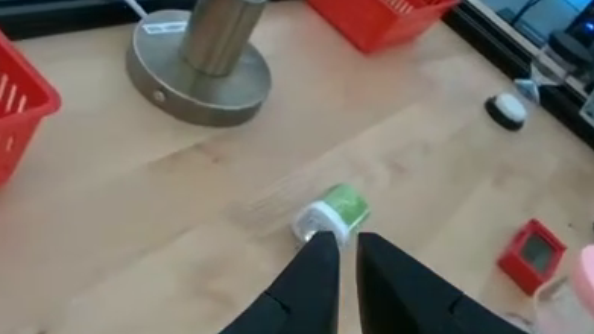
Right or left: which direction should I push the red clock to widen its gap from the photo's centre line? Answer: Right.
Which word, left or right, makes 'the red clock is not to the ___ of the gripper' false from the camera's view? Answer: Right.
